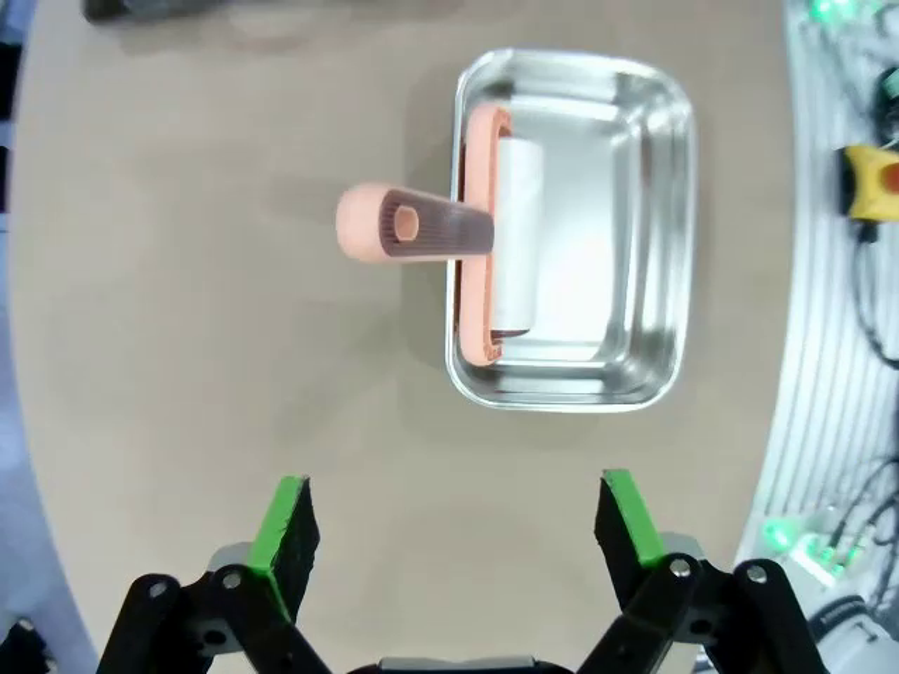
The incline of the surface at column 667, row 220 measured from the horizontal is 87 deg.
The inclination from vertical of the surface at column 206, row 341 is 90 deg.
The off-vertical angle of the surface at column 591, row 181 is 90 deg.
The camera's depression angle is 80 deg.
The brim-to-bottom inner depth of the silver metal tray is 5.8 centimetres.
